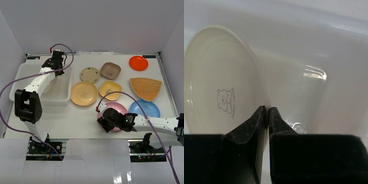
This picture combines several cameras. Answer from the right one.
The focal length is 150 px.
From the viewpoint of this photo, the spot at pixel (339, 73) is 10.4 inches away.
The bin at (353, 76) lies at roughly 10.4 inches from the camera.
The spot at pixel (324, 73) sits 10.6 inches from the camera.
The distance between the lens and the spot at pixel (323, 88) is 10.7 inches.
